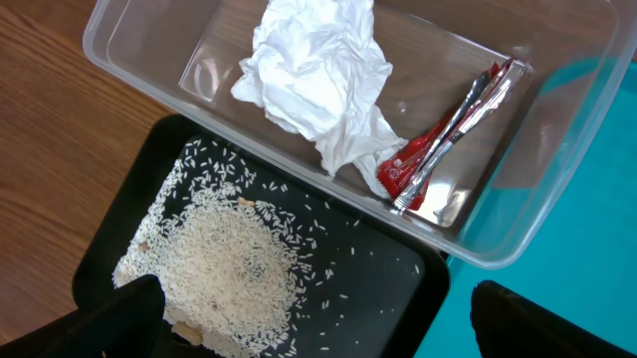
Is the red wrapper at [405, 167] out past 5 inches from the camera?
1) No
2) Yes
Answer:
2) Yes
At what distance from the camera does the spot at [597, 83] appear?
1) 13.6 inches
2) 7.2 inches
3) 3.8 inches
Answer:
2) 7.2 inches
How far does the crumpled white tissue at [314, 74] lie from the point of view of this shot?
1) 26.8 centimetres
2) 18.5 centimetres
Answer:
1) 26.8 centimetres
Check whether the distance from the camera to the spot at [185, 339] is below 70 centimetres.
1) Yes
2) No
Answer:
1) Yes
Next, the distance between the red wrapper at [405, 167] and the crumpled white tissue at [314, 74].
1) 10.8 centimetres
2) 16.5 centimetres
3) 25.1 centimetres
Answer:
1) 10.8 centimetres
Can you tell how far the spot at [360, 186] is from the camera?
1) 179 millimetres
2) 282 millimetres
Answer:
2) 282 millimetres
